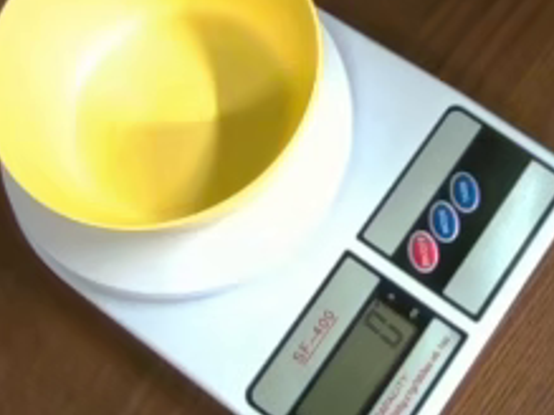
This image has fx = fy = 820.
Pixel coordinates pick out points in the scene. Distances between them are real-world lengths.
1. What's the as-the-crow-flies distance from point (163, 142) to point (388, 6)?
125 millimeters
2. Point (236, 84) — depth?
324 millimeters
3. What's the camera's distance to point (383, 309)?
312 millimeters
